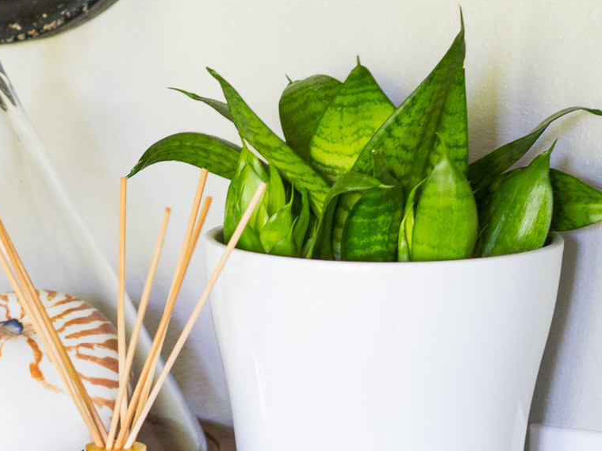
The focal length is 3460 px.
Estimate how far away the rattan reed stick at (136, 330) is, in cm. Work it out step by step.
Edge pixels: (165, 209), (111, 447)
Real span ≈ 12.4 cm
Span in the image = √((165 - 111)² + (447 - 209)²) = 244 px
Depth = focal length × real span / span in the image = 3460 × 12.4 / 244 = 175.8 cm
